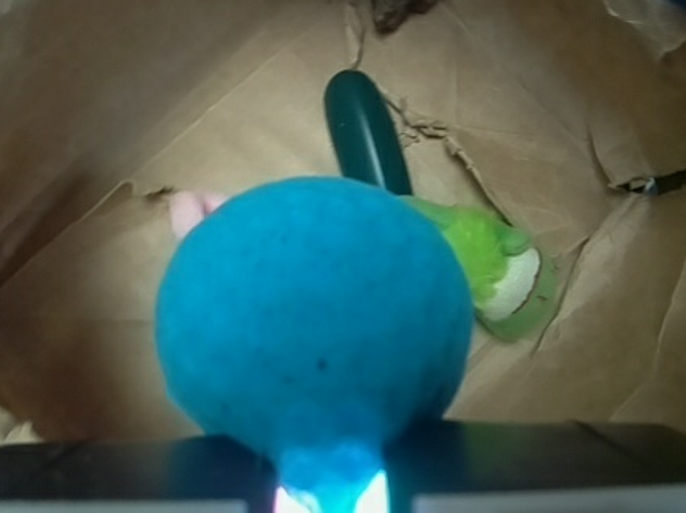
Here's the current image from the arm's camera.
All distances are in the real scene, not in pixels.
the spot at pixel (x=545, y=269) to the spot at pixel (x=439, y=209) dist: 5 centimeters
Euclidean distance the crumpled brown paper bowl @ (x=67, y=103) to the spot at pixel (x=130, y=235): 6 centimeters
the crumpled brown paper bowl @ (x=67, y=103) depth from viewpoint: 20 centimeters
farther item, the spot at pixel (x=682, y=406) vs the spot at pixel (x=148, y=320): the spot at pixel (x=148, y=320)
